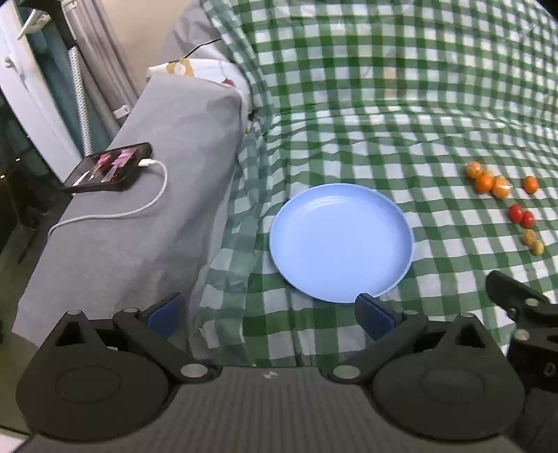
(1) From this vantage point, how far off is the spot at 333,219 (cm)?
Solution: Seen from the camera, the spot at 333,219 lies at a depth of 37.2 cm.
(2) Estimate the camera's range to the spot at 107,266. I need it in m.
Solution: The range from the camera to the spot at 107,266 is 0.218 m.
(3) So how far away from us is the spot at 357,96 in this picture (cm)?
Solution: The spot at 357,96 has a depth from the camera of 55.1 cm.
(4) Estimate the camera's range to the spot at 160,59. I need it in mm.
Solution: From the viewpoint of this photo, the spot at 160,59 is 501 mm away.
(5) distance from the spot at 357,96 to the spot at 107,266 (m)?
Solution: The vector from the spot at 357,96 to the spot at 107,266 has a length of 0.622 m.
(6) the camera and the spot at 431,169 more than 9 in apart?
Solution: Yes
